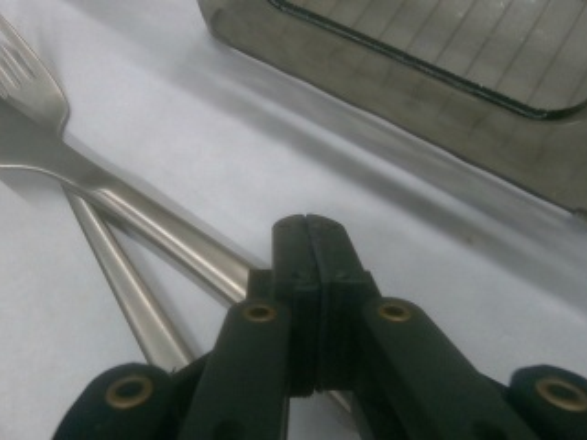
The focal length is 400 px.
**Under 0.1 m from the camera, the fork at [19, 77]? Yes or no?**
no

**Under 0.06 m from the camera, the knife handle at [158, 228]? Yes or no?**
no

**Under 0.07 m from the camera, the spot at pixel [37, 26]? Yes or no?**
no

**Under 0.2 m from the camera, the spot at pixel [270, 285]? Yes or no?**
yes

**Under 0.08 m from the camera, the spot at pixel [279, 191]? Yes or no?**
no

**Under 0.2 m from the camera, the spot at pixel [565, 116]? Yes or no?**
yes

